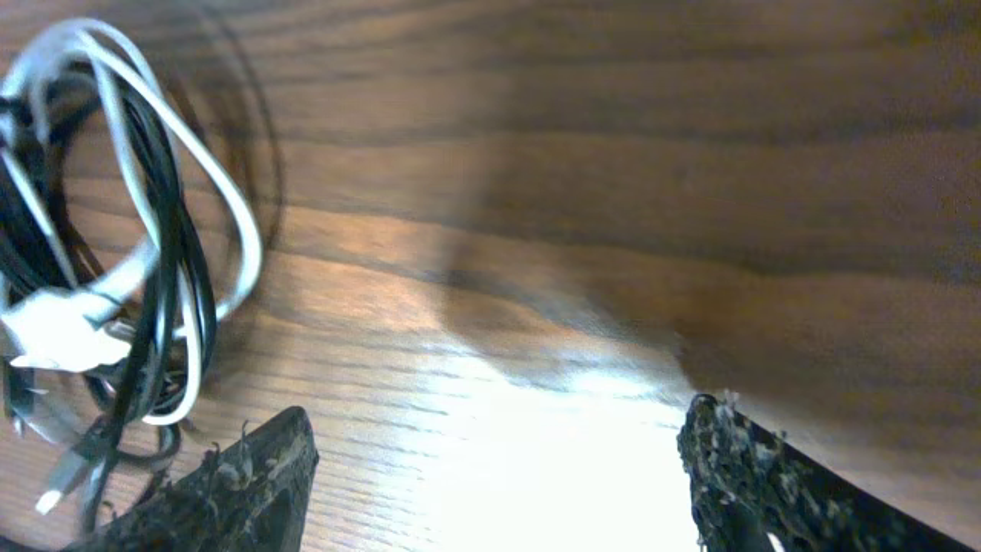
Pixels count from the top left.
Guess how far the white plug at (57,333) is from the lens. Report lengths in millimetres. No need to be exact.
153
Does the white plug at (57,333) lie on the left-hand or right-hand side of the gripper?
left
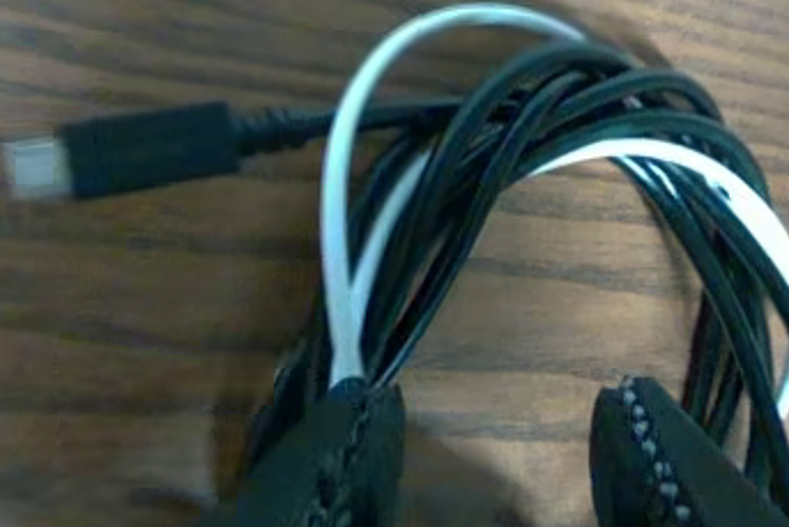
Guess how far the black plug at (127,157) is from the lens. Report lengths in millimetres. No need to be exact.
111
Does the black plug at (127,157) lie on the left-hand or right-hand side of the gripper?
left
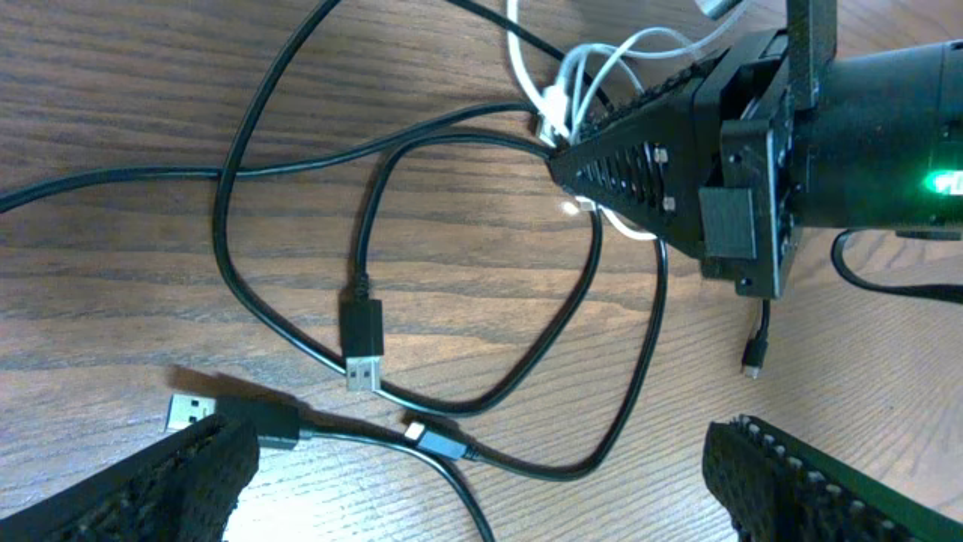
Guess how far the USB plug at (358,334) is from the lens. Report lengths in millimetres. No need to be exact.
183
Does the small plug at (429,441) lie on the left-hand or right-hand side of the gripper?
left
